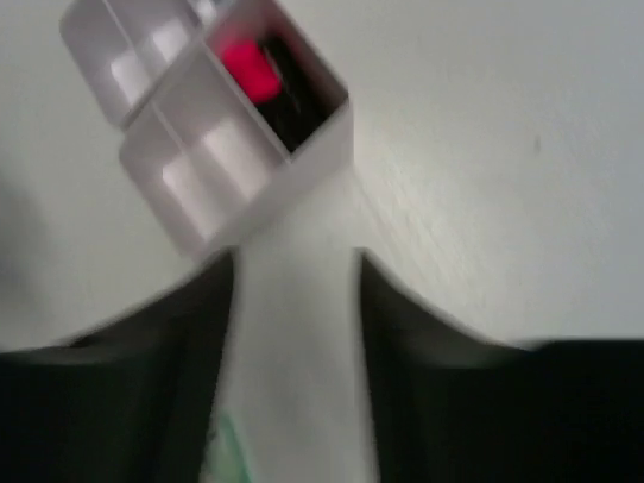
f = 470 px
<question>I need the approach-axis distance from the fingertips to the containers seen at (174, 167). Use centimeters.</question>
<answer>18.7 cm</answer>
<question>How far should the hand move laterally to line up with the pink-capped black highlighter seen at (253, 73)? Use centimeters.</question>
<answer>3.4 cm left</answer>
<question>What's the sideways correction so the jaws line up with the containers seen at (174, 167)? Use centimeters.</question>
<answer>11.3 cm left</answer>
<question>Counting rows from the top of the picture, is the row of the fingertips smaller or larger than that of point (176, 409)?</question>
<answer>smaller</answer>
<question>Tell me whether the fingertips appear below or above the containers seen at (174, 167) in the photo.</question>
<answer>below</answer>
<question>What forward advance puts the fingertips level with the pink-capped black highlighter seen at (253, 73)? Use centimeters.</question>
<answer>17.0 cm</answer>
